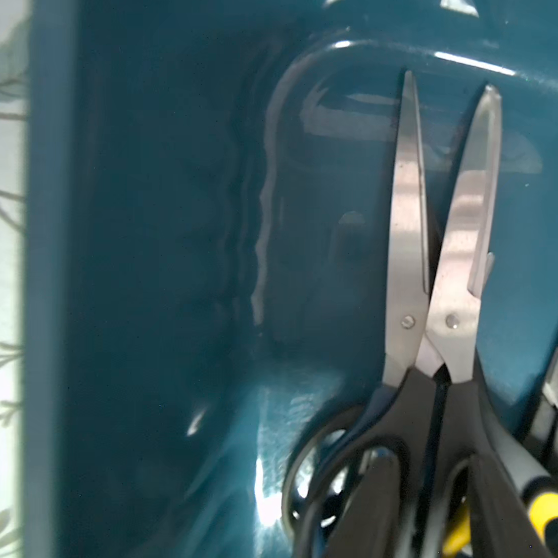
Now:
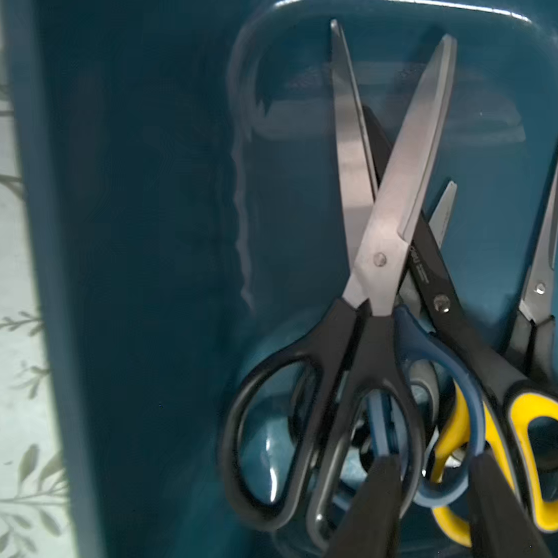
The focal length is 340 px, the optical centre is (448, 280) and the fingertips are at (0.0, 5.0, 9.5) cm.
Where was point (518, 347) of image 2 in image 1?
[539, 435]
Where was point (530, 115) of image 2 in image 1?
out of view
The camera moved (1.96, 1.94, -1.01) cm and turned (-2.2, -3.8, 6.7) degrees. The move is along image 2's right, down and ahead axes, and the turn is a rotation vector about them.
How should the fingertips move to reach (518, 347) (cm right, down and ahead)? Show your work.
Match in image 1: (539, 435)
Lens distortion: small, but non-square pixels can throw off triangulation
Depth by eye ≈ 14.1 cm
Right of the camera ≈ 2.9 cm
Down from the camera ≈ 2.6 cm
From the fingertips = (right, down, depth) − fingertips = (2.9, 2.6, 14.1) − (0.0, 5.0, 9.5) = (2.9, -2.4, 4.6) cm
If I closed now, would that point be between the fingertips? no
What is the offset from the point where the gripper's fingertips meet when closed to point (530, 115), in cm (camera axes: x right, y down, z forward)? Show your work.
Match in image 1: out of view, so can't triangulate
Depth by eye ≈ 13.7 cm
Right of the camera ≈ 3.3 cm
Down from the camera ≈ -6.2 cm
From the fingertips = (right, down, depth) − fingertips = (3.3, -6.2, 13.7) − (0.0, 5.0, 9.5) = (3.3, -11.2, 4.2) cm
If I closed now, would that point be between the fingertips? no
